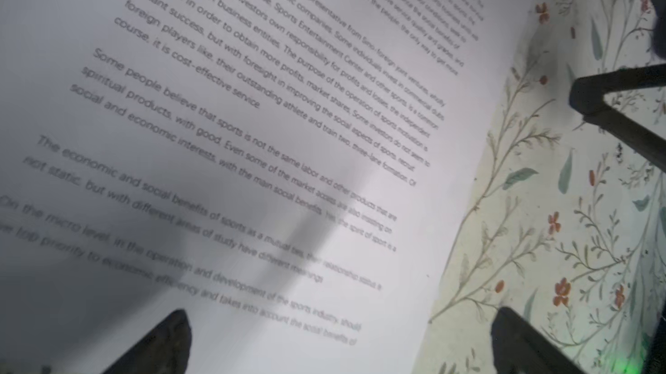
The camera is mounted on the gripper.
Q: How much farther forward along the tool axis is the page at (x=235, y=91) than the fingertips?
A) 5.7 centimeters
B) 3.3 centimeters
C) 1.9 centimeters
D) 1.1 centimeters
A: A) 5.7 centimeters
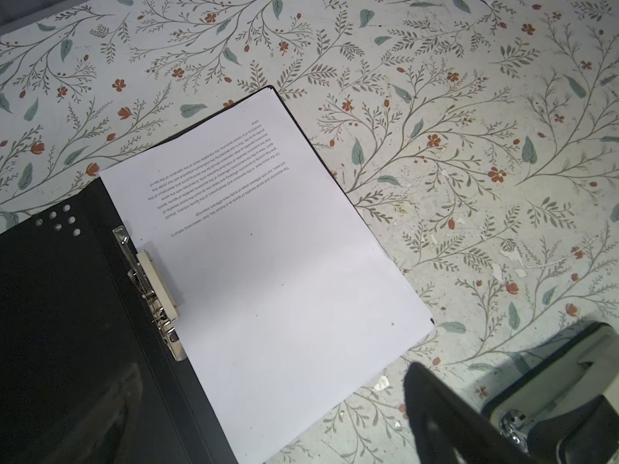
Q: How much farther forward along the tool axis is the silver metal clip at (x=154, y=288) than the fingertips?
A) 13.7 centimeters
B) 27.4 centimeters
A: A) 13.7 centimeters
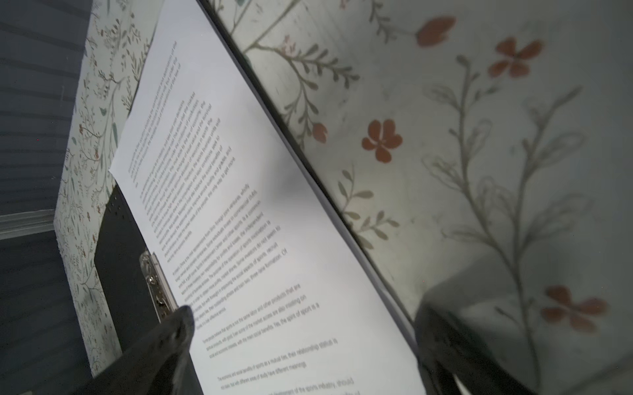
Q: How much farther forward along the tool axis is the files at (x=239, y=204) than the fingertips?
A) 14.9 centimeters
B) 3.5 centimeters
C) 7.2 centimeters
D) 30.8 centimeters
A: C) 7.2 centimeters
